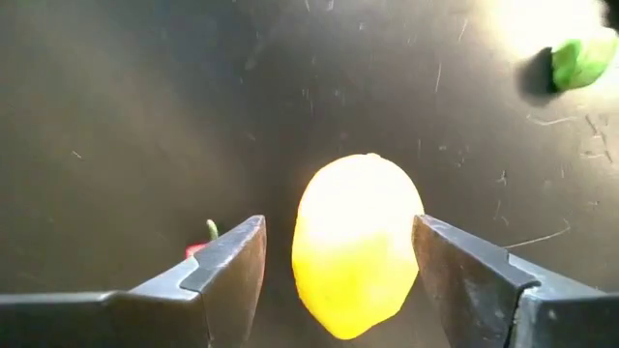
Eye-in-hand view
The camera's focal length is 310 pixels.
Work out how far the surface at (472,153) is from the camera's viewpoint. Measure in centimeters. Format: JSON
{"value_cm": 19.0}
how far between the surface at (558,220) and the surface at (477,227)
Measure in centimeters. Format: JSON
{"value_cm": 5.6}
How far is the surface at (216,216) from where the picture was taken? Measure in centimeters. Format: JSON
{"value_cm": 16.3}
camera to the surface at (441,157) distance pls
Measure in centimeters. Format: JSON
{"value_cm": 18.7}
